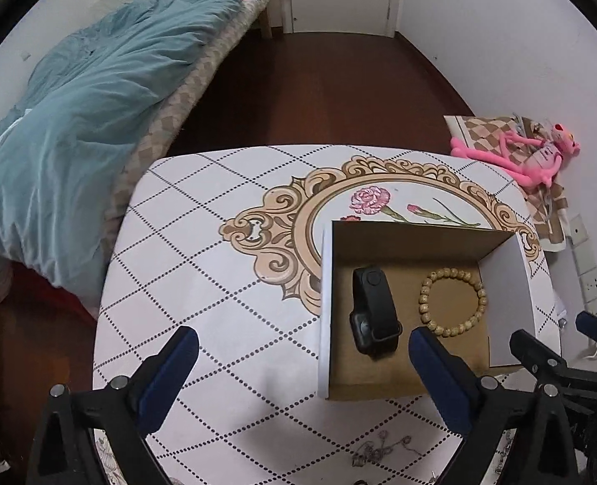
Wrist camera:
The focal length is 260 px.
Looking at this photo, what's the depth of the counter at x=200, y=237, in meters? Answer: 0.260 m
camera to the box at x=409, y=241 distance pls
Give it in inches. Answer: 7.8 in
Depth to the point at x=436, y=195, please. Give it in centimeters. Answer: 27.1 cm
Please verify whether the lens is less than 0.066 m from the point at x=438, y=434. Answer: no
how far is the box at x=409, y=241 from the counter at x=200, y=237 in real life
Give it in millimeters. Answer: 205 mm
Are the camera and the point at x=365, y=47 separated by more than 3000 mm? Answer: no
